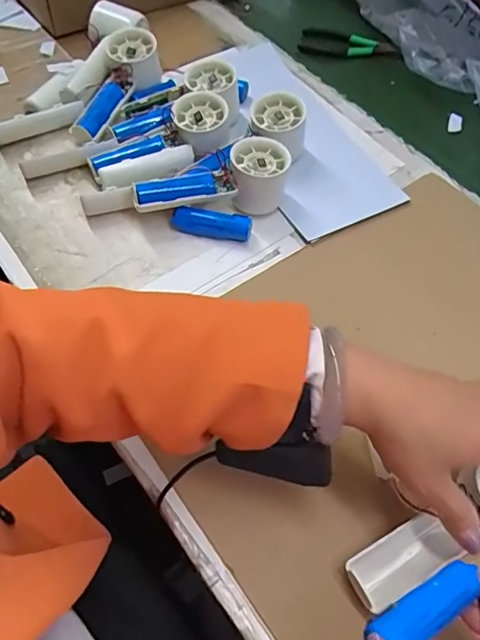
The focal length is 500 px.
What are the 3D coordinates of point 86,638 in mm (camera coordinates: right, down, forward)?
(-94, 195, 321)

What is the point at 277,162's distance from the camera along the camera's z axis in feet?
1.58

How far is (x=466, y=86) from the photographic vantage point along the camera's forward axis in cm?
63.4

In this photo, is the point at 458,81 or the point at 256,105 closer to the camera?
the point at 256,105

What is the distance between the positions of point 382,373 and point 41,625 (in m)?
0.22

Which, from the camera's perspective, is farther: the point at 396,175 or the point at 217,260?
the point at 396,175

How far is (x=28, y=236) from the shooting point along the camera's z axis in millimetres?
475

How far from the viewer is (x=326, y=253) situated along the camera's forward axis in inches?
19.08

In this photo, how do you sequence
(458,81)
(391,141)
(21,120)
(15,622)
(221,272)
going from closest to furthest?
(15,622) < (221,272) < (21,120) < (391,141) < (458,81)

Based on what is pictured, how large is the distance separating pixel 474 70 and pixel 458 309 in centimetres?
32.5

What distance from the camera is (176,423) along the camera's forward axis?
0.28 metres

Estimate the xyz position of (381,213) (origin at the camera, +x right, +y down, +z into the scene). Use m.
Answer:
(0.146, -0.110, 0.509)

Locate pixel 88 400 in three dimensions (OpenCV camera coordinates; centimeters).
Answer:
(-8.0, 4.2, 27.1)

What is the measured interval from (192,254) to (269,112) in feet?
0.58

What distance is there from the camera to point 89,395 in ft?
0.89

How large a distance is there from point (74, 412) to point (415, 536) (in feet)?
0.76

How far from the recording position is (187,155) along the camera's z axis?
0.51 metres

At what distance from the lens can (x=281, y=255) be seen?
482 millimetres

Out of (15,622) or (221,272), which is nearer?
(15,622)

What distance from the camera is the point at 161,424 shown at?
0.28 metres

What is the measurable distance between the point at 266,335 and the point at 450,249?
302 millimetres

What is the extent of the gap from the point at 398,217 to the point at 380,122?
0.16 m

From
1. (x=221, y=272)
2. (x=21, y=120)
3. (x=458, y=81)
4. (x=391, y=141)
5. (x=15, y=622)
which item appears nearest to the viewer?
(x=15, y=622)
